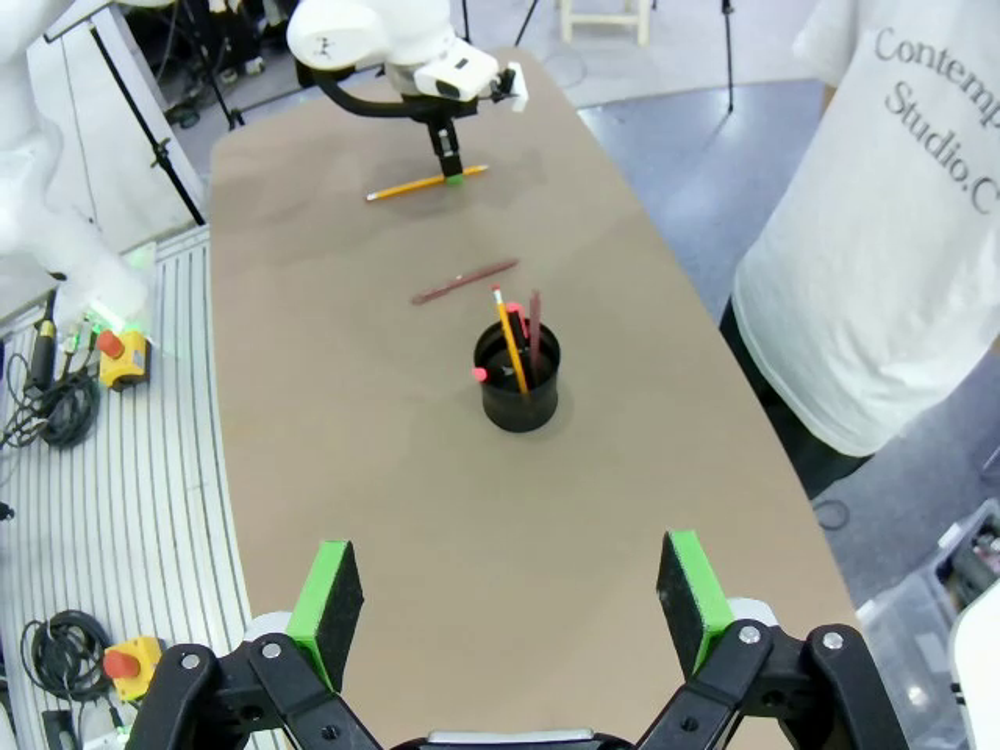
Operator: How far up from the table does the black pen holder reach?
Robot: 9.3 cm
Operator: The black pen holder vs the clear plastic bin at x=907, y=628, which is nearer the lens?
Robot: the black pen holder
